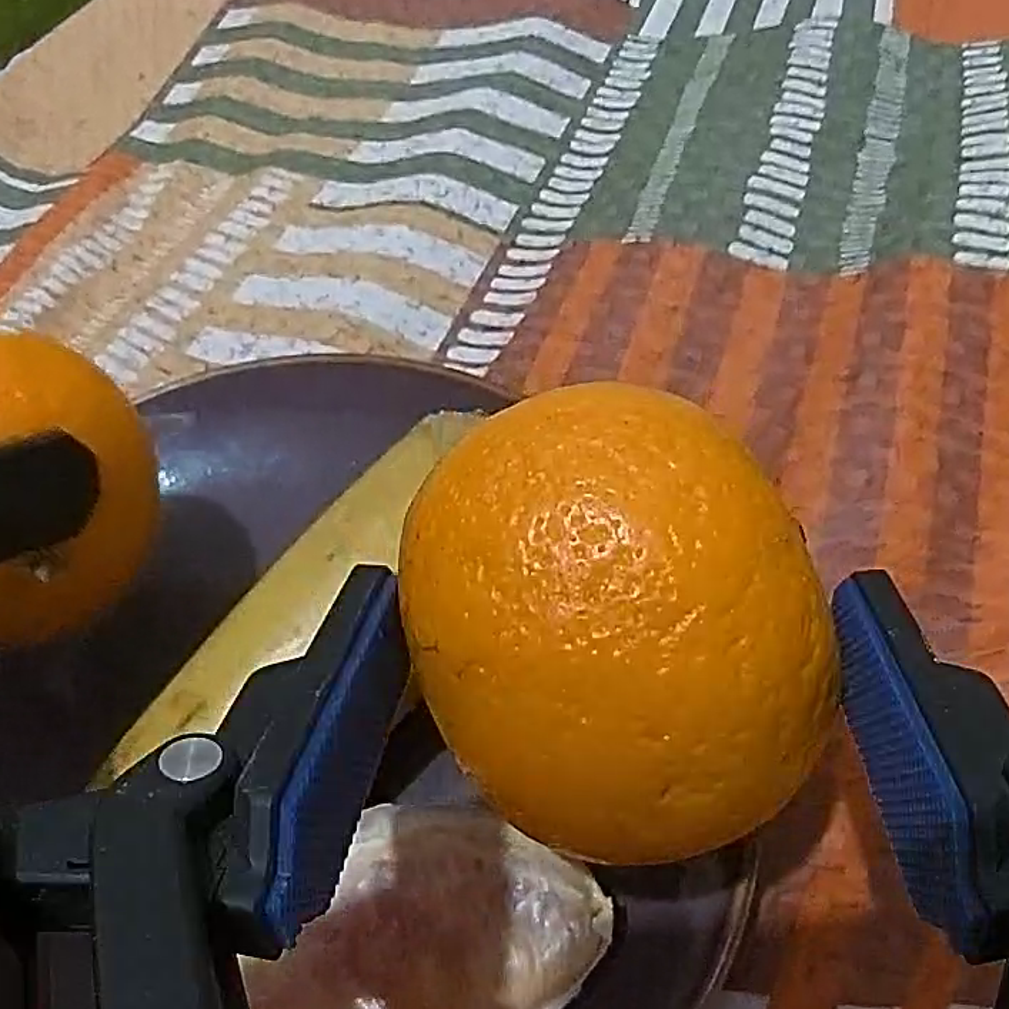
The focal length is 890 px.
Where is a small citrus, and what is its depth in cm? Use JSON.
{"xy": [611, 590], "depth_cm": 9.4}
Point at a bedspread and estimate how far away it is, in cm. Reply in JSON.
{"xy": [992, 190], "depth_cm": 23.6}
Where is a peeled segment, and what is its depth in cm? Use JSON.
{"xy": [461, 931], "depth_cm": 11.7}
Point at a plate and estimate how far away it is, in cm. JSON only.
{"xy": [254, 448], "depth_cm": 19.3}
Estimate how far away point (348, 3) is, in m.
0.36
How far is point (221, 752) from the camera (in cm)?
7.4
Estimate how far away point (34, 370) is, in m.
0.14
